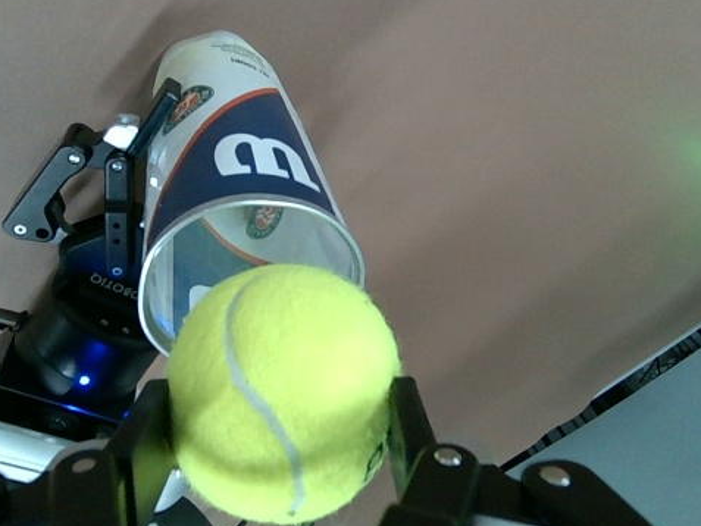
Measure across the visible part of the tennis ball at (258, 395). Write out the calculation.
True size ≈ 5.6 cm
Edge pixels: (169, 395), (388, 395)
Apparent size = 388 - 169 = 219 px
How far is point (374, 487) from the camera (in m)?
0.72
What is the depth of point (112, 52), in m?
0.34
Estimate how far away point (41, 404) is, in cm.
25.4
